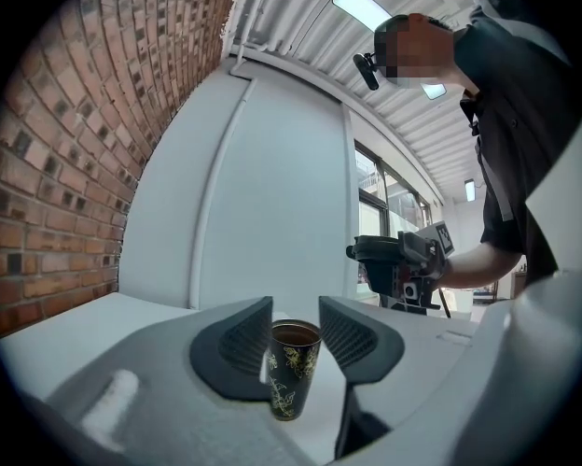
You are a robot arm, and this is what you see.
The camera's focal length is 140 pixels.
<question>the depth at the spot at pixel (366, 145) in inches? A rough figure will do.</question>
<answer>About 66 inches</answer>
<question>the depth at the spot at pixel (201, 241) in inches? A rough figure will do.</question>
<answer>About 22 inches</answer>
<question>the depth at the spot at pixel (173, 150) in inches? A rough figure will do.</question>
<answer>About 21 inches</answer>
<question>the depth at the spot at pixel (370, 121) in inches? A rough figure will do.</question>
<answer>About 52 inches</answer>
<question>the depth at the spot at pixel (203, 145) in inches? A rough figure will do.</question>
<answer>About 24 inches</answer>
